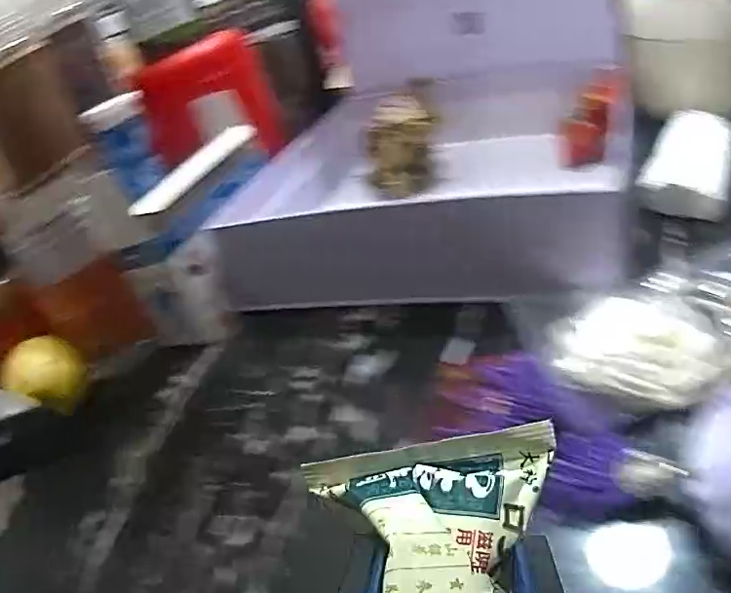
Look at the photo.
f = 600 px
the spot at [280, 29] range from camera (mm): 483
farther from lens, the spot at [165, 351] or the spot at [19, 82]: spot at [165, 351]
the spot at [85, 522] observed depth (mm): 254
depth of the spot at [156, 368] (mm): 343
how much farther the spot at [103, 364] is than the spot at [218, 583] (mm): 144
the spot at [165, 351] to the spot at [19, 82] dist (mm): 188
